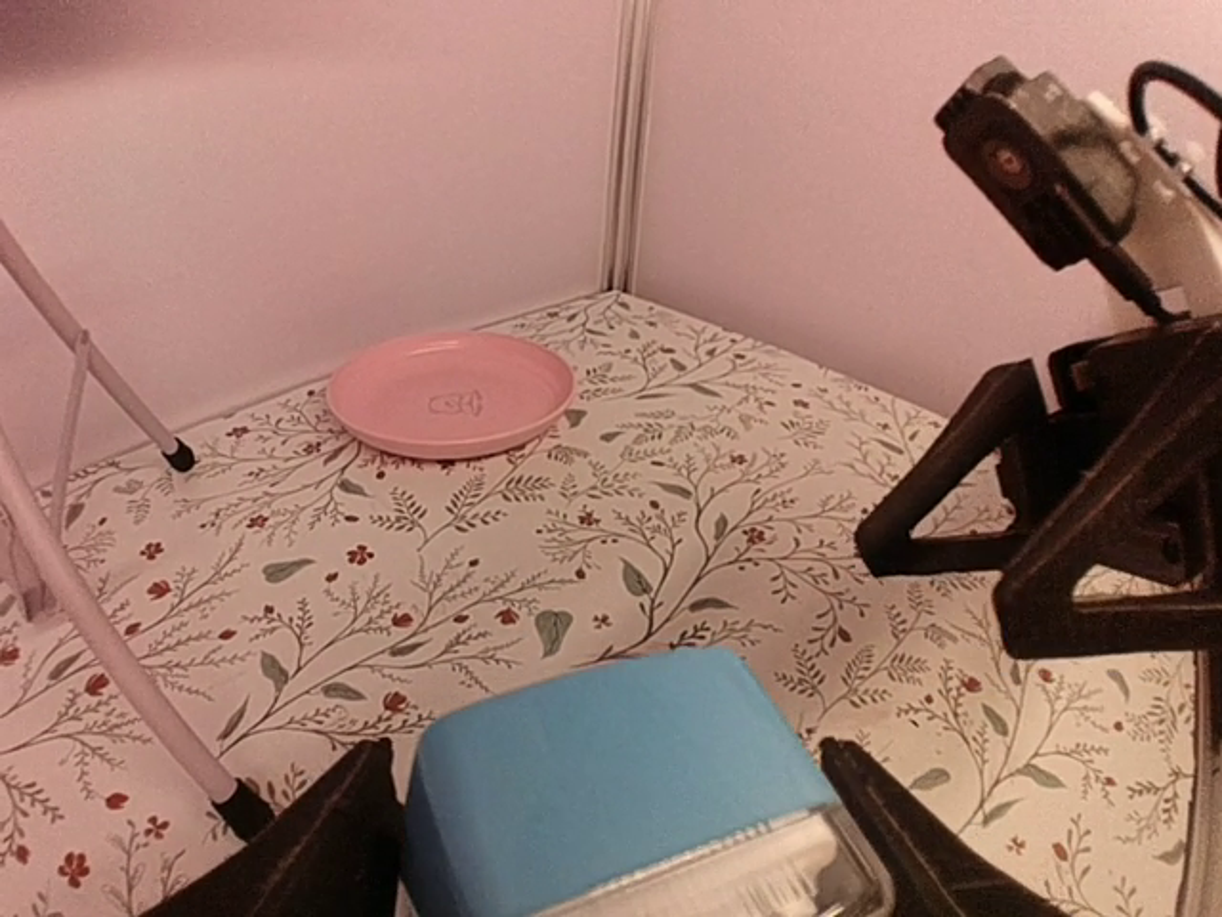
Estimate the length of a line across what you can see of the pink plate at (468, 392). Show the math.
Physical span ≈ 19.2 cm
Opposite edges: (329, 396), (573, 396)
Apparent span = 573 - 329 = 244 px
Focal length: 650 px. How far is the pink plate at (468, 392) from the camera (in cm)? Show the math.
Distance from the camera = focal length × physical span / apparent span = 650 × 19.2 / 244 = 51.1 cm
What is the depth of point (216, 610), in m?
0.308
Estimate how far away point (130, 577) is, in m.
0.316
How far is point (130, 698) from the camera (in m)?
0.177
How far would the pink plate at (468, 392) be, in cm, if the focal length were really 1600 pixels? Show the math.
Distance from the camera = focal length × physical span / apparent span = 1600 × 19.2 / 244 = 125.9 cm
